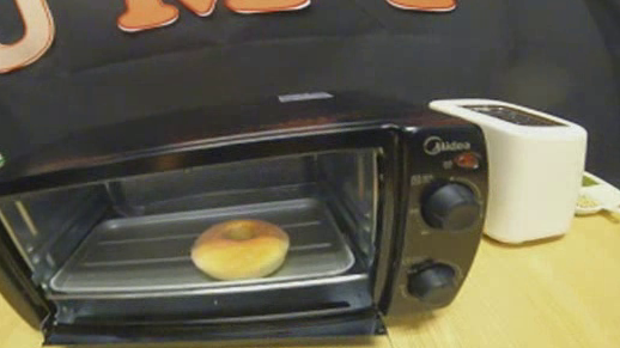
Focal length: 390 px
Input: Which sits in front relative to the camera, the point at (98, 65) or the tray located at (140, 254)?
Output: The tray located at (140, 254)
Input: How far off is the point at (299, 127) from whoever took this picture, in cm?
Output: 23.9 centimetres
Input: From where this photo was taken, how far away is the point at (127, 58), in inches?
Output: 25.8 inches
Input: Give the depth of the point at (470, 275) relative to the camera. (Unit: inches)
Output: 14.0 inches
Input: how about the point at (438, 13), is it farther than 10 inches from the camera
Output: Yes
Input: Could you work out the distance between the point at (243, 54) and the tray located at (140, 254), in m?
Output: 0.497 metres
